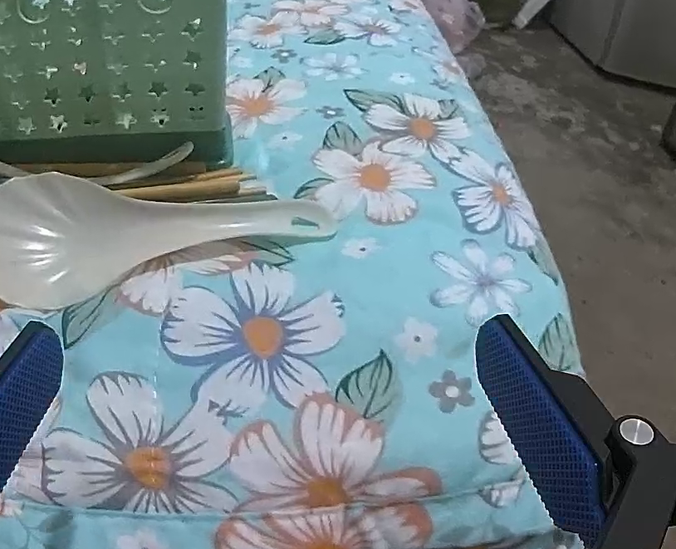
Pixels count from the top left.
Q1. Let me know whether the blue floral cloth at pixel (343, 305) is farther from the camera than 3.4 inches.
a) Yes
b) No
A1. a

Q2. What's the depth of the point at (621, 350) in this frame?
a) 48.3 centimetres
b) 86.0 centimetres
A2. b

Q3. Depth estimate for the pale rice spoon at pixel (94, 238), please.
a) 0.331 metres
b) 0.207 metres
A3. b

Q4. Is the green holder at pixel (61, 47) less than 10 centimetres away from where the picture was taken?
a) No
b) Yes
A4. a

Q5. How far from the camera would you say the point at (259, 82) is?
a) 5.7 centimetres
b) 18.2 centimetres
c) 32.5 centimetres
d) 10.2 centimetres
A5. c

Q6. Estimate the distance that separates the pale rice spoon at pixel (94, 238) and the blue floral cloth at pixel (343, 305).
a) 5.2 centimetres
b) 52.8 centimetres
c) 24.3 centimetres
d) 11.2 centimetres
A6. d

